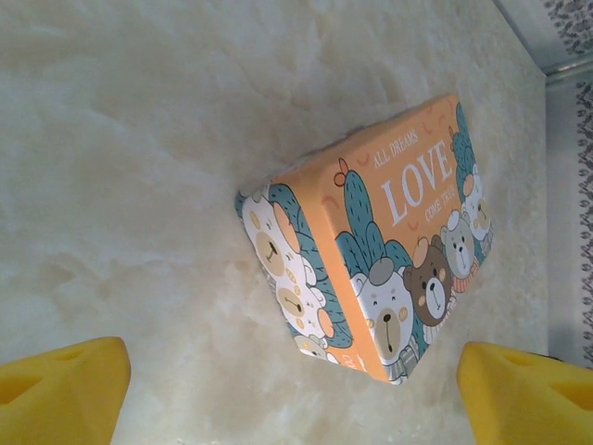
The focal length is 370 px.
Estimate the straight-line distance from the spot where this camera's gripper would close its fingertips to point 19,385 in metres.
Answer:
0.06

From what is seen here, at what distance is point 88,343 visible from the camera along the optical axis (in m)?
0.09

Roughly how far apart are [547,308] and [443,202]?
1.765ft

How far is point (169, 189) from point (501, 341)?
0.49 m

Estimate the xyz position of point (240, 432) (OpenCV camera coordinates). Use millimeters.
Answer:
(-30, 122, 214)

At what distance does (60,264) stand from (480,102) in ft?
1.67

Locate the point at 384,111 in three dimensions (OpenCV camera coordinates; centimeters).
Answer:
(8.6, -10.3, 33.0)

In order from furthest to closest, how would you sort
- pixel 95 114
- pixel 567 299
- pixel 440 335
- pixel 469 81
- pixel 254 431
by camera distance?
pixel 567 299
pixel 469 81
pixel 440 335
pixel 254 431
pixel 95 114

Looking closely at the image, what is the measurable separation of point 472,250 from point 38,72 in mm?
281

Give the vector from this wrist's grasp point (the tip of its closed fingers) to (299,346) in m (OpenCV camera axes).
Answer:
(0.005, 0.046, 0.149)

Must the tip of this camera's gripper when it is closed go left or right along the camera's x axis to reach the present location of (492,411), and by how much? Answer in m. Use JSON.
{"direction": "right", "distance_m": 0.044}

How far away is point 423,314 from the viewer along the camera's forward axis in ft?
0.71

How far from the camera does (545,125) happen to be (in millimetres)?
682

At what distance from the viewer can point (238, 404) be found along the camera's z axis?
8.44 inches

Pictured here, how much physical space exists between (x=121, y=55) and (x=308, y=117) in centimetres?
12.9

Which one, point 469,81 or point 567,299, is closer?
point 469,81

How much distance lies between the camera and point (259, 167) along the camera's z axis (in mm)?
234

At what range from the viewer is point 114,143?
0.18 metres

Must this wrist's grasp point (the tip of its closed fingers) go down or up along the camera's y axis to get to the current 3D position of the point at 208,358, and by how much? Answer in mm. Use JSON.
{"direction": "down", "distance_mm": 40}

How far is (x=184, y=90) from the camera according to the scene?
0.664 ft

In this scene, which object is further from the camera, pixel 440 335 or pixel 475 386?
pixel 440 335

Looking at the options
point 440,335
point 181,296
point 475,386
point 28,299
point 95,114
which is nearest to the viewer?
point 475,386

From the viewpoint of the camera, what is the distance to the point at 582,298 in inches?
25.49

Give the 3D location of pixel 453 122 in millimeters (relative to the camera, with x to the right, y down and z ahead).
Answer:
(116, -73, 258)

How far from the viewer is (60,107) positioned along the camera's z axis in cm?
16.2

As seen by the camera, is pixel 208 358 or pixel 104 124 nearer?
pixel 104 124

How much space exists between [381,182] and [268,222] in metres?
0.07
